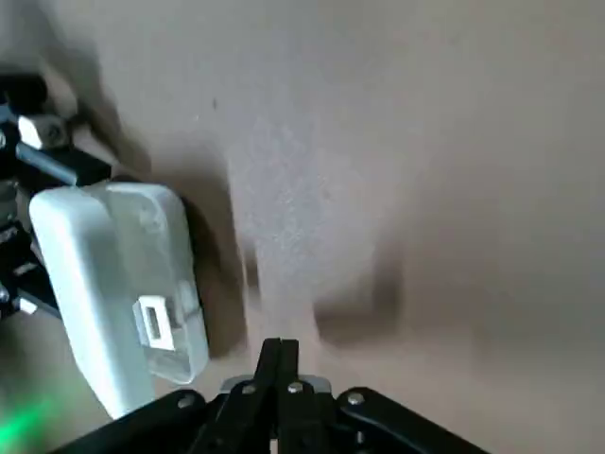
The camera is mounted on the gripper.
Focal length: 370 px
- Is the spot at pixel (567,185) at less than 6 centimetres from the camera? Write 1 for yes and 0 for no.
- 0
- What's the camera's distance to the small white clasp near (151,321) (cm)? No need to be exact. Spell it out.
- Eighteen centimetres
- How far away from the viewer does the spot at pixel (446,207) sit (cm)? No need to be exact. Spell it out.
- Twelve centimetres
